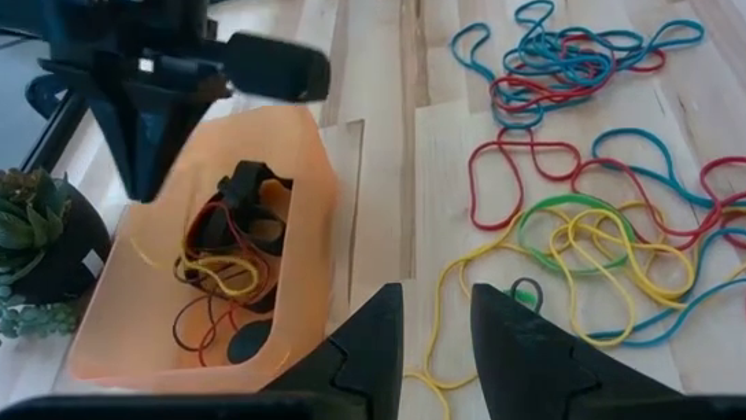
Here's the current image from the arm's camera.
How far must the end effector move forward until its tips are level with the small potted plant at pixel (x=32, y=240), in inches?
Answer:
7.0
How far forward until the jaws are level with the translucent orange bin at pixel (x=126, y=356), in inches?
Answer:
5.0
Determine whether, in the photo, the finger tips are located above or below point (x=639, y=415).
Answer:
above
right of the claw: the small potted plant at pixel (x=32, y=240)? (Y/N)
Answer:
N
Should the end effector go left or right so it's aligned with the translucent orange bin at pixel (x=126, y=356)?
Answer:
left
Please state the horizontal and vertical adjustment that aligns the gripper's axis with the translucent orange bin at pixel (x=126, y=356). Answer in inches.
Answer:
left 6.9 / down 4.4
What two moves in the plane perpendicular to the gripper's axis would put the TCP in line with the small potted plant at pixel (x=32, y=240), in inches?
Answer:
left 10.1 / down 2.2
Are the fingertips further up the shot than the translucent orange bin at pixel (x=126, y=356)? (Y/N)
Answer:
Y
